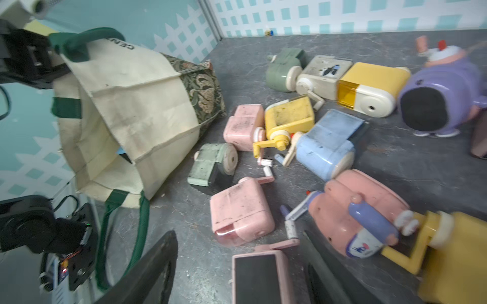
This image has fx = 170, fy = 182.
Lateral offset, tool tip to the tote bag at column 126, row 105?
(a) left 19.4 centimetres (b) right 19.4 centimetres
(a) left 19.4 centimetres

Say whether I should move up or down, in my camera's view, to point at the tote bag at column 126, row 105.
(a) up (b) down
(a) up

If the hand keeps moving straight where it points, how far until the fingertips are level with the dozen pencil sharpeners at column 242, row 219?
(a) 11.2 centimetres (b) 3.9 centimetres (c) 6.6 centimetres
(a) 11.2 centimetres

Along the tool's pointing axis, how far past the tip is the tote bag at column 126, row 105?
(a) 22.3 centimetres (b) 32.6 centimetres
(a) 22.3 centimetres

